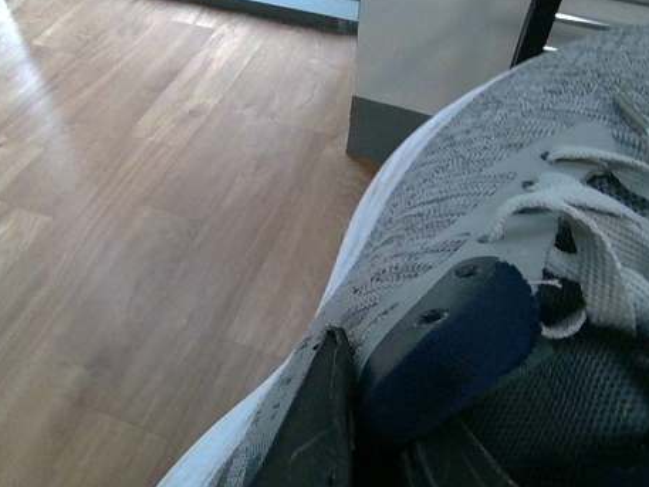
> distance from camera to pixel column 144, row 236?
Relative to the camera, pixel column 144, row 236 sits at a depth of 83.2 cm.
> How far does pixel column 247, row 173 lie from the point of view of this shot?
Pixel column 247, row 173 lies at roughly 91.3 cm from the camera.
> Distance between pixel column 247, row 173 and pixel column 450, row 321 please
The distance separating pixel column 247, row 173 and pixel column 450, row 321 is roughly 86.2 cm.
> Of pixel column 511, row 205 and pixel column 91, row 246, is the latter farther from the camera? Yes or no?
Yes.
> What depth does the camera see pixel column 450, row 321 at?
The distance between the lens and pixel column 450, row 321 is 7.1 cm.
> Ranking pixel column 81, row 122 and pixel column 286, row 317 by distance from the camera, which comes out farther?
Out of pixel column 81, row 122 and pixel column 286, row 317, the one further from the camera is pixel column 81, row 122.
